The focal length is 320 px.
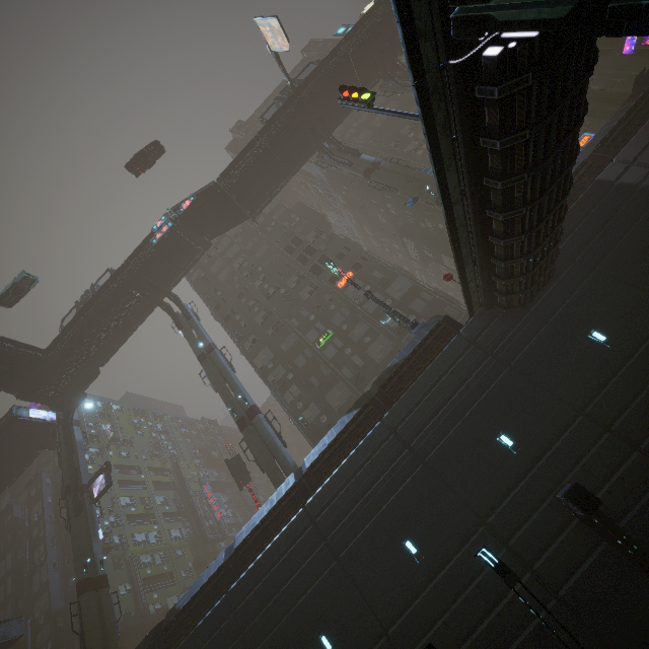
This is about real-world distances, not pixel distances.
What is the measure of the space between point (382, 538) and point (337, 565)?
250 cm

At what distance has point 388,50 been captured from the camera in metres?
33.8

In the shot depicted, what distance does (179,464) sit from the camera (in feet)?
198

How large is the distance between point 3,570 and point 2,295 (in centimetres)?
3556

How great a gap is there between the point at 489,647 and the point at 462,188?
16.0 m

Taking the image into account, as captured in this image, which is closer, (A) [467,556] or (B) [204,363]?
(A) [467,556]

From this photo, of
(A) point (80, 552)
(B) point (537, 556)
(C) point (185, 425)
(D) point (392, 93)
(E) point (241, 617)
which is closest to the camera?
(B) point (537, 556)

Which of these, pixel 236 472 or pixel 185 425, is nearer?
pixel 236 472

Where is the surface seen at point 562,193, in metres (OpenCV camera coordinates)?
(8.00, -4.42, 10.92)

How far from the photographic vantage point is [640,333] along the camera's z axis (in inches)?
531

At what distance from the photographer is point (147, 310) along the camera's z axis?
121ft

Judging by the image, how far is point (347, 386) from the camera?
3098 cm

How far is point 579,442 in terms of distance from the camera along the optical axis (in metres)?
12.8

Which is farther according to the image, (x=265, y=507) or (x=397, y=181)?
(x=397, y=181)

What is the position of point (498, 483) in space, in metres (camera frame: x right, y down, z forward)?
(7.28, 6.64, 13.59)

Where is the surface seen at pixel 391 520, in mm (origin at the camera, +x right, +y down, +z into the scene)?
(3038, 8839, 14617)

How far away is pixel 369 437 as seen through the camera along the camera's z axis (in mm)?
16609

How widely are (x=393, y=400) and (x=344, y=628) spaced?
1004 centimetres

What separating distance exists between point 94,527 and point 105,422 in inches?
1326

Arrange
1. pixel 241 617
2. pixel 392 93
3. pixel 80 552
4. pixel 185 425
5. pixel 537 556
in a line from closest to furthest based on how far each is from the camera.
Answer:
pixel 537 556 → pixel 241 617 → pixel 80 552 → pixel 392 93 → pixel 185 425

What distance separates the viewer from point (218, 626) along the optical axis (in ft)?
53.3

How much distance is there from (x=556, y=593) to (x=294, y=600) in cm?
1078

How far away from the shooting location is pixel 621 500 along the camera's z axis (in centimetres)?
1160
